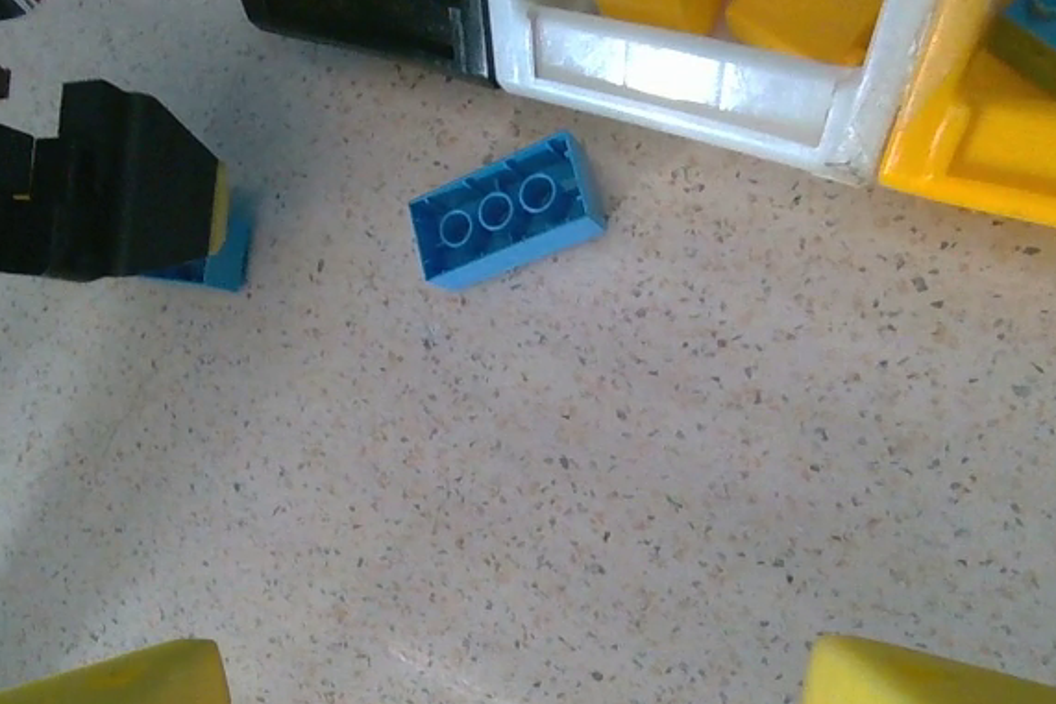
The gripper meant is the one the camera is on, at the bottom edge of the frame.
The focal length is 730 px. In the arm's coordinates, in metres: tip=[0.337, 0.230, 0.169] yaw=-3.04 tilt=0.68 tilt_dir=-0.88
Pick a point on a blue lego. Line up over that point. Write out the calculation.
Blue lego: pixel (529, 206)
Spot straight below the gripper: (711, 549)
Offset right in the picture: about -0.052 m
Offset up in the picture: about 0.115 m
Picture right, in the arm's axes = (cos(yaw), sin(yaw)) = (cos(-3.04), sin(-3.04)) = (-0.995, -0.101)
Picture up, in the arm's axes = (-sin(yaw), cos(yaw)) = (0.101, -0.995)
Move = offset right * picture right + offset up * picture up = -0.052 * (-0.995, -0.101) + 0.115 * (0.101, -0.995) = (0.063, -0.109) m
Target = tip + move = (0.337, 0.230) + (0.063, -0.109) = (0.400, 0.121) m
Length of the move = sqrt(0.063^2 + (-0.109)^2) = 0.126 m
Lined up before moving (within 0.02 m)? 0.126 >= 0.02, so no
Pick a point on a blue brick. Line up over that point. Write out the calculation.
Blue brick: pixel (222, 270)
Spot straight below the gripper: (711, 549)
Offset right in the picture: about -0.198 m
Offset up in the picture: about 0.114 m
Picture right, in the arm's axes = (cos(yaw), sin(yaw)) = (cos(-3.04), sin(-3.04)) = (-0.995, -0.101)
Picture up, in the arm's axes = (-sin(yaw), cos(yaw)) = (0.101, -0.995)
Move = offset right * picture right + offset up * picture up = -0.198 * (-0.995, -0.101) + 0.114 * (0.101, -0.995) = (0.209, -0.093) m
Target = tip + move = (0.337, 0.230) + (0.209, -0.093) = (0.546, 0.137) m
Length of the move = sqrt(0.209^2 + (-0.093)^2) = 0.229 m
Lined up before moving (within 0.02 m)? 0.229 >= 0.02, so no
